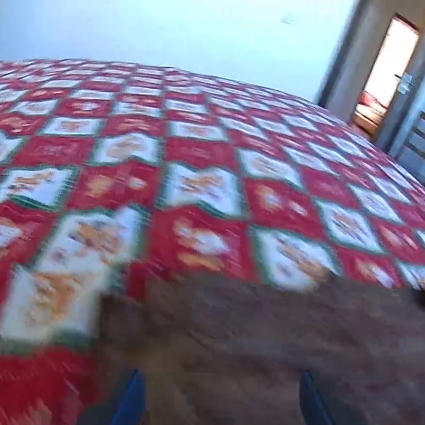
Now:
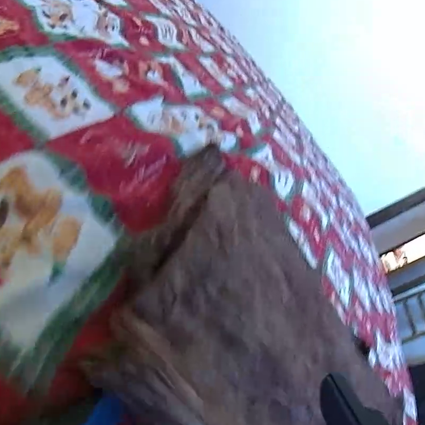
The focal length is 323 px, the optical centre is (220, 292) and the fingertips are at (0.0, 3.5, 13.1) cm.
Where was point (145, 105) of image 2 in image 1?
[11, 304]
